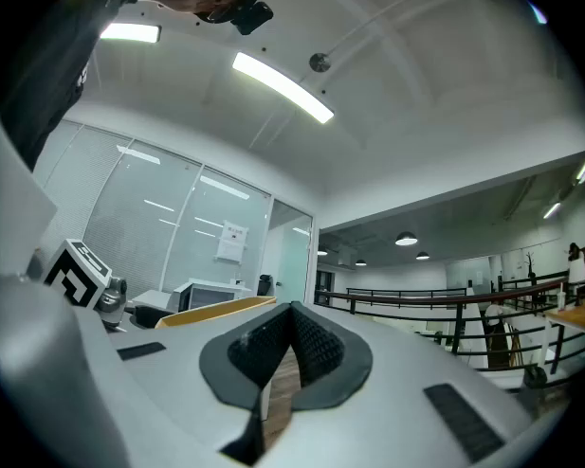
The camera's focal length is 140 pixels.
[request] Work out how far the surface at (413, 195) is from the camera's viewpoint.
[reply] 146 cm
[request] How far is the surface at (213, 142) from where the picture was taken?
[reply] 173 cm
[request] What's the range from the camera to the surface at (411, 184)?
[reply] 150 cm
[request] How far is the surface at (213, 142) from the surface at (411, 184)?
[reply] 280 cm
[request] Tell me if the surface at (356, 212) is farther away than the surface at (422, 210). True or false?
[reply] false
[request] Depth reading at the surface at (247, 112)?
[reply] 184 cm
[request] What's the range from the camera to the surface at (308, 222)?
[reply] 266 cm
